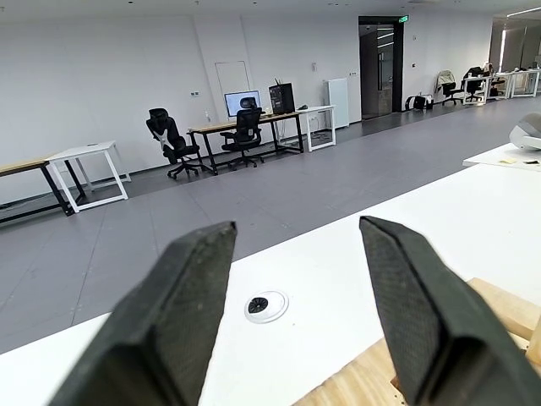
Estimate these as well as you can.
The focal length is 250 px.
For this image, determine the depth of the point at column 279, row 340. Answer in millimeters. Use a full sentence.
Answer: The camera sees the point at column 279, row 340 at a depth of 311 mm.
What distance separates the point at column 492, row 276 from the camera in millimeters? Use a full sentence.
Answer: The camera sees the point at column 492, row 276 at a depth of 350 mm.
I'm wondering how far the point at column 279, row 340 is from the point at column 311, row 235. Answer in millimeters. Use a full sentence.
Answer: Between the point at column 311, row 235 and the point at column 279, row 340, the distance is 239 mm.
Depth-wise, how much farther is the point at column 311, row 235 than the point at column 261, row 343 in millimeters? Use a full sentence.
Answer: The distance from the camera to the point at column 311, row 235 exceeds that to the point at column 261, row 343 by 204 mm.
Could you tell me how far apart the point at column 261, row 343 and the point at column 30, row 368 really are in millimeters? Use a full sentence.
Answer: Taking depth into account, the point at column 261, row 343 and the point at column 30, row 368 are 293 mm apart.
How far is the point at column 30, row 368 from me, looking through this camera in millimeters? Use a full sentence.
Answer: The range from the camera to the point at column 30, row 368 is 314 mm.
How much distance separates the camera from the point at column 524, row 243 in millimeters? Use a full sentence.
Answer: From the lens, the point at column 524, row 243 is about 401 mm away.
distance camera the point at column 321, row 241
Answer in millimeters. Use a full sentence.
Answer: The depth of the point at column 321, row 241 is 491 mm.
